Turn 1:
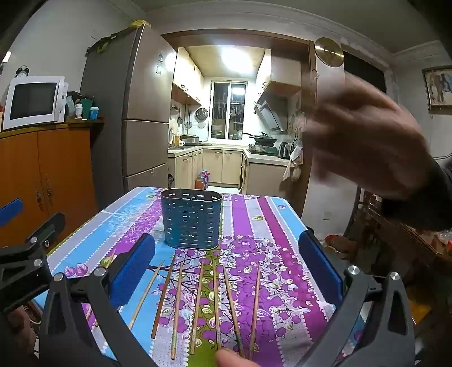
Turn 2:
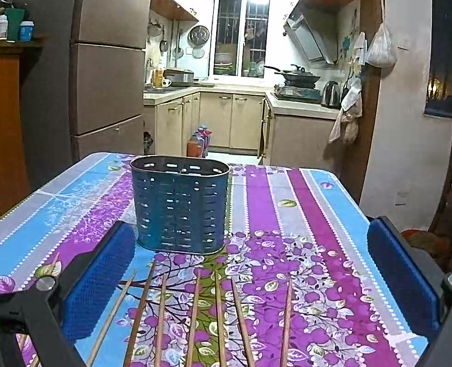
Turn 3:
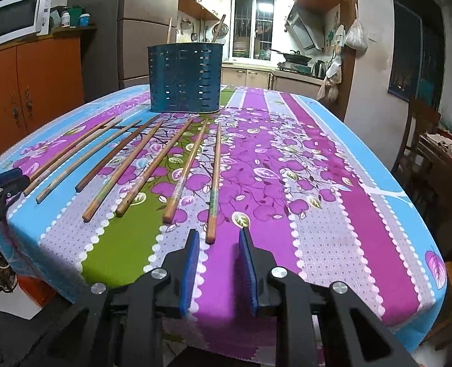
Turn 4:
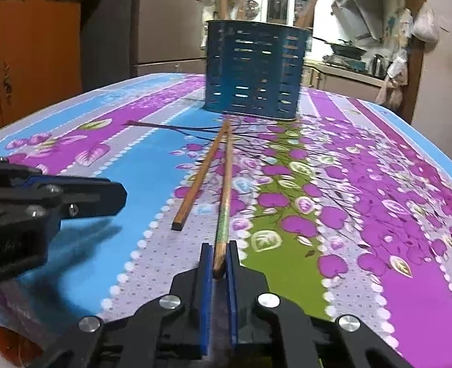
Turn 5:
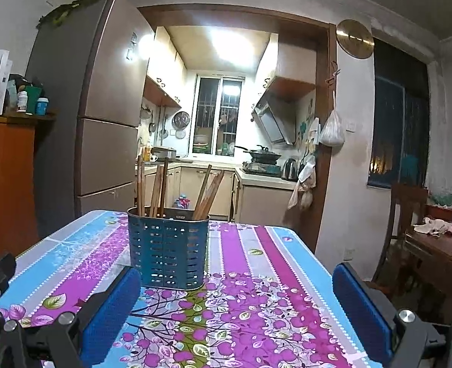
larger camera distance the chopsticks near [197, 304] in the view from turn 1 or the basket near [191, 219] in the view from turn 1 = the basket
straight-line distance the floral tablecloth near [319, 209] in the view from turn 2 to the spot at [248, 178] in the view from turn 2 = 22.1 cm
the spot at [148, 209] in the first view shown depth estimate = 62.2 cm
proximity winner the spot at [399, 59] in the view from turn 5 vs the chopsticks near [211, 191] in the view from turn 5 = the chopsticks near [211, 191] in the view from turn 5
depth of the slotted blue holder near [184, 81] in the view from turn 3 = 33.7 cm
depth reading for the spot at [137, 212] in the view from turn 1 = 58.9 cm
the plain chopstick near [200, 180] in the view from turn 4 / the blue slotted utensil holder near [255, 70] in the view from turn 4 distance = 21.9 cm
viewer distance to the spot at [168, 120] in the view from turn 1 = 136.2 cm
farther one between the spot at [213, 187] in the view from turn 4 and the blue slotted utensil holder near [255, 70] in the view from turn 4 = the blue slotted utensil holder near [255, 70] in the view from turn 4
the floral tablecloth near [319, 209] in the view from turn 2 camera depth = 61.2 cm
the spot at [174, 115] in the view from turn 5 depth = 363.0 cm
